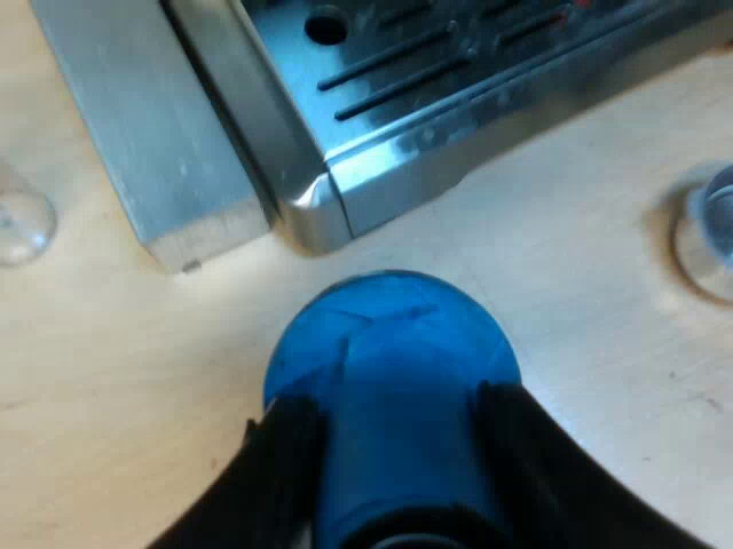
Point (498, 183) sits 34 cm from the camera.
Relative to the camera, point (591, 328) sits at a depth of 33 cm.
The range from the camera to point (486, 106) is 30 cm.
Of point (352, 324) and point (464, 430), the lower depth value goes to point (464, 430).
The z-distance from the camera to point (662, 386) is 32 cm.
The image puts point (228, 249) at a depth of 33 cm.
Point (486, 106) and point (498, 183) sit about 6 cm from each other.
